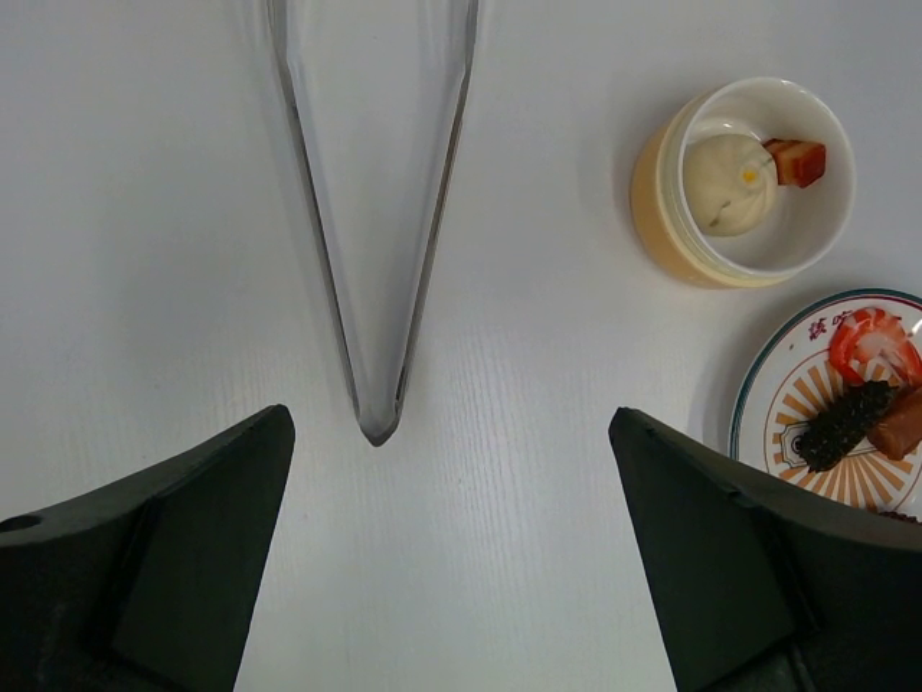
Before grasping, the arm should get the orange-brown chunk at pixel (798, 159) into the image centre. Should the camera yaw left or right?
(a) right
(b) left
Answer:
a
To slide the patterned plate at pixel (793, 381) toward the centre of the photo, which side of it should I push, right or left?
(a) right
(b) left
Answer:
a
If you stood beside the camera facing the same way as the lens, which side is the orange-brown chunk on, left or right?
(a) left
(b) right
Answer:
b
